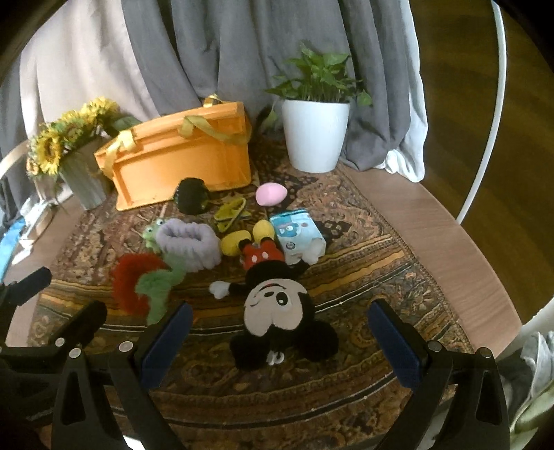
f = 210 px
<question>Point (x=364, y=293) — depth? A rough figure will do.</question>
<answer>24 centimetres</answer>
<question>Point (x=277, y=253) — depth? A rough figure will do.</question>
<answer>23 centimetres</answer>
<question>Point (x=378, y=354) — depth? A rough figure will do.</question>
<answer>18 centimetres</answer>
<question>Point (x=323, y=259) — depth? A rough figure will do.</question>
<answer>28 centimetres</answer>
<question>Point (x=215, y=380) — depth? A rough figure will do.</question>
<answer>17 centimetres</answer>
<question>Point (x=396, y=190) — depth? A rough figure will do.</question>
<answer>41 centimetres</answer>
